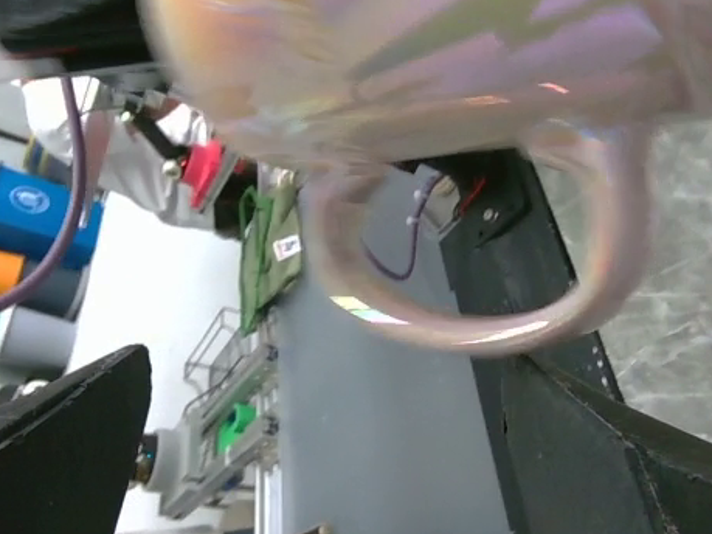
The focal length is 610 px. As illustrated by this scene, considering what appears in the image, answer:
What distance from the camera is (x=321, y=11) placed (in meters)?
0.110

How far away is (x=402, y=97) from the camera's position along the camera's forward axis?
0.115 m

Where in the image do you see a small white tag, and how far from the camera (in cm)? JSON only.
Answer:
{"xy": [289, 244], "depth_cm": 95.8}

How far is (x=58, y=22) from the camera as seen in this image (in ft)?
0.556

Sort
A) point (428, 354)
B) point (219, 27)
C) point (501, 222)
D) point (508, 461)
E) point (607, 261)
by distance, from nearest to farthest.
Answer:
point (607, 261) → point (219, 27) → point (508, 461) → point (501, 222) → point (428, 354)

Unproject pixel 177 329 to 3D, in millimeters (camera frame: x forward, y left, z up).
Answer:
(2639, 779, -275)

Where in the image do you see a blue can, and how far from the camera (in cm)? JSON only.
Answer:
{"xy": [36, 207], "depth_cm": 265.0}

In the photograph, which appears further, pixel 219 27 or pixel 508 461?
pixel 508 461

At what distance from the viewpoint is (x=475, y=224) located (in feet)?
1.940

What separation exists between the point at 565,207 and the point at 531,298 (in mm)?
81

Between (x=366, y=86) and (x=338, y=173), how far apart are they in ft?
0.094

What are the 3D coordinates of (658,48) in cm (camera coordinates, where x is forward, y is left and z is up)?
(9.1, -4.5, 3.2)

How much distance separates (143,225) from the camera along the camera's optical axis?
2772 millimetres

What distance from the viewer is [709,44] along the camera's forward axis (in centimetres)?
9.2

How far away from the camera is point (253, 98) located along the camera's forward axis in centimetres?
13.5

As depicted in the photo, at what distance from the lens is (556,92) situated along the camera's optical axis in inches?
3.96

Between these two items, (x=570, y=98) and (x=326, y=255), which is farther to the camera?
(x=326, y=255)

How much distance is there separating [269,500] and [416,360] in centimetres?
33.8

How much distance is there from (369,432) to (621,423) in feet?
1.912
